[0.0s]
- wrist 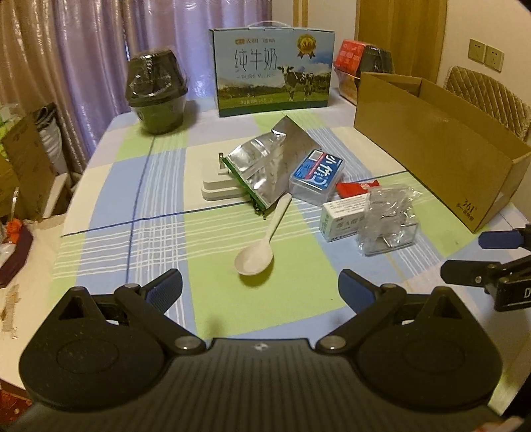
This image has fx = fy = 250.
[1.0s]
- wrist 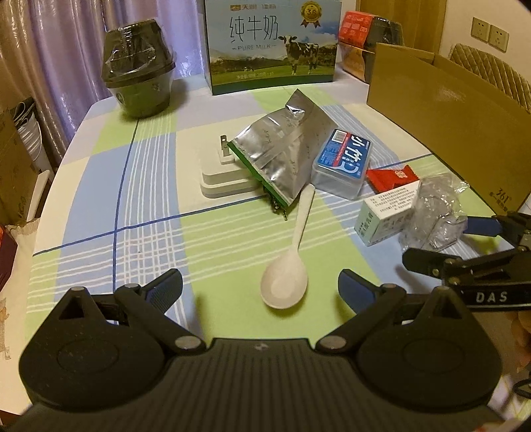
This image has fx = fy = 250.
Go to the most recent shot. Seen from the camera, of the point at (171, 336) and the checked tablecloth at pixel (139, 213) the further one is the checked tablecloth at pixel (139, 213).
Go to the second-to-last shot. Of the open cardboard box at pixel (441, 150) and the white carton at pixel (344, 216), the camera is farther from the open cardboard box.
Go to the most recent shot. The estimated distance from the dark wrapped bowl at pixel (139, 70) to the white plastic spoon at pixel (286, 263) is 34.7 centimeters.
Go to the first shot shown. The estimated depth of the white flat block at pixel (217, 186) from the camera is 31.7 centimeters.
